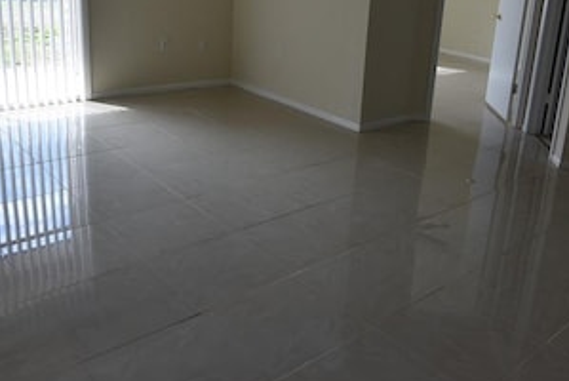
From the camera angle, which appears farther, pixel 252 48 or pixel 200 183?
pixel 252 48

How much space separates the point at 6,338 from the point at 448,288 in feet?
5.99

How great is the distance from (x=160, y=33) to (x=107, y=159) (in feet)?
6.63

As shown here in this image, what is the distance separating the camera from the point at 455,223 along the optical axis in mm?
3443

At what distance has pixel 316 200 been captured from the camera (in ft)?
12.0

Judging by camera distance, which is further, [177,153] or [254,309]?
[177,153]

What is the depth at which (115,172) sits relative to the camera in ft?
13.0

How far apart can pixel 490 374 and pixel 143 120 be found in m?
3.59

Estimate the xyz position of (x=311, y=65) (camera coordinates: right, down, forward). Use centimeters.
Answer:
(25, -113, 535)

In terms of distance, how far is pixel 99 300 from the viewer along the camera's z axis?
104 inches

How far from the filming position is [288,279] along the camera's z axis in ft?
9.29

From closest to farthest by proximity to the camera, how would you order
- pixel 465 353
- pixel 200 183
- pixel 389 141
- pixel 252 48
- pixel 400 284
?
pixel 465 353 → pixel 400 284 → pixel 200 183 → pixel 389 141 → pixel 252 48

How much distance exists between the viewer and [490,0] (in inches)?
333

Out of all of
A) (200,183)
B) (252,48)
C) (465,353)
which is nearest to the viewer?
(465,353)

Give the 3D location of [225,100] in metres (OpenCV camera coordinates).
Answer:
(-0.56, -0.89, 5.84)

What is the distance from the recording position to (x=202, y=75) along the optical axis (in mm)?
6196

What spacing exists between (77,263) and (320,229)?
48.0 inches

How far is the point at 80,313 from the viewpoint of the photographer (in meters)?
2.55

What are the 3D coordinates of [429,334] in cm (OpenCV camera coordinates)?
(59, 57, 249)

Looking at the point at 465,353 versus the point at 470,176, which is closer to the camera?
the point at 465,353

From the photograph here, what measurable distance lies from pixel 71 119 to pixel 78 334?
294cm

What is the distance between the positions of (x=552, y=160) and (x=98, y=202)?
324 cm

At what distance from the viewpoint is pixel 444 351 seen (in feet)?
7.84
